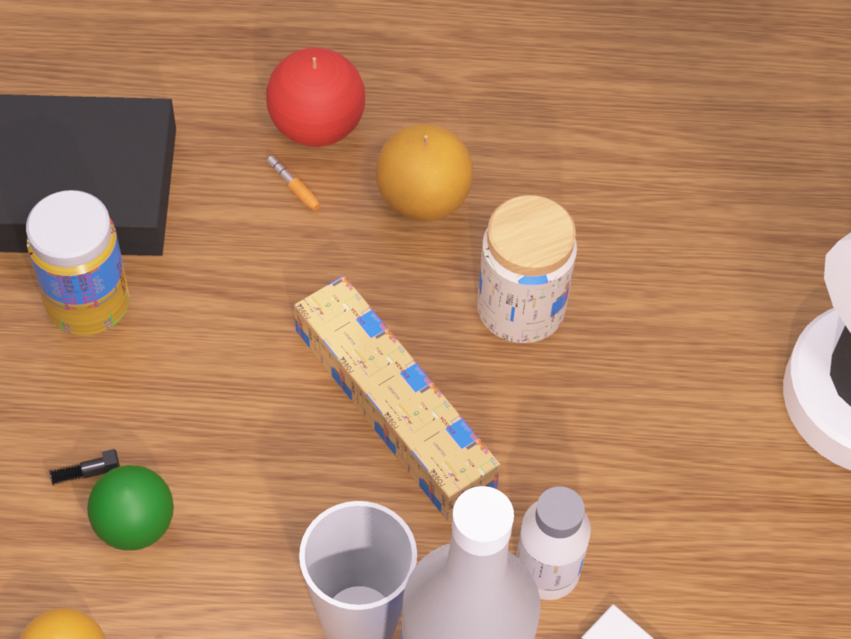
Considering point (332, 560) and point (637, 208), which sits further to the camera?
point (637, 208)

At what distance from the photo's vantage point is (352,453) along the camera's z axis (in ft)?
3.974

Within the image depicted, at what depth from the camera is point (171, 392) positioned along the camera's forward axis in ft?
4.045

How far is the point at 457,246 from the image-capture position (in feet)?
4.282

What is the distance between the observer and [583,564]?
1172 millimetres

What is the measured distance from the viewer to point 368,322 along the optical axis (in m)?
1.223

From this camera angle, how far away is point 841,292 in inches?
43.51

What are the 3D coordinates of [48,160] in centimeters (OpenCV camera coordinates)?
(-28.0, -11.8, 128.8)

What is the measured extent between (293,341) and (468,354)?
127 millimetres

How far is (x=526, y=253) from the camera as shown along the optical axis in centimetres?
117.9

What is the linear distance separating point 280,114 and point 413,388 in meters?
0.252

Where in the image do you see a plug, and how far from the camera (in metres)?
(295, 184), 1.319 metres

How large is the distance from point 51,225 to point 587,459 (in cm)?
40.3

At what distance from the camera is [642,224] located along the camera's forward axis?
4.331 ft

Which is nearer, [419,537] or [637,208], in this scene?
[419,537]

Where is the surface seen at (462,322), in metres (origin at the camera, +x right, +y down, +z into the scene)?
(0.027, 0.002, 1.270)

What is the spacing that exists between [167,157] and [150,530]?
12.22 inches

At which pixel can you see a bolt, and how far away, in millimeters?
(86, 468), 1183 millimeters

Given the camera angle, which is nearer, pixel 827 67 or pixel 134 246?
pixel 134 246
